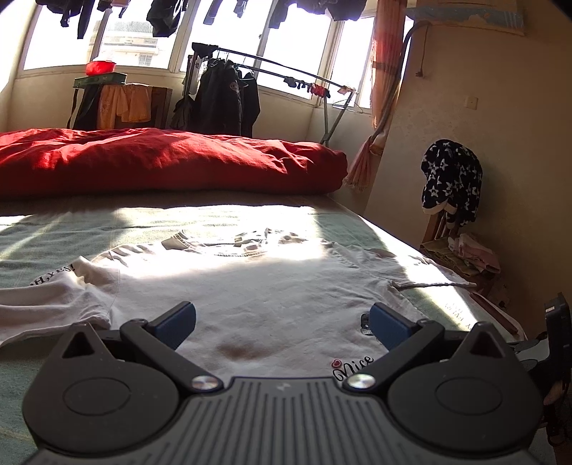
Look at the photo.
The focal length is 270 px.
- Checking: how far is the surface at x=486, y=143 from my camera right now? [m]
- Depth: 1.17 m.
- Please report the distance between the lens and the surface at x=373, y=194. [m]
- The surface at x=373, y=194 sits about 1.97 m away.
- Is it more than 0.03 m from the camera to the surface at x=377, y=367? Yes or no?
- yes
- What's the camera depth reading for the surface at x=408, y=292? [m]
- The depth is 0.46 m.
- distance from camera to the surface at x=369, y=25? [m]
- About 1.97 m.
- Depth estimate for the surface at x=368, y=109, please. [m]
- The depth is 2.04 m.
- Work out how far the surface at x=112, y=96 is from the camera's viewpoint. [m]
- Around 1.25 m.
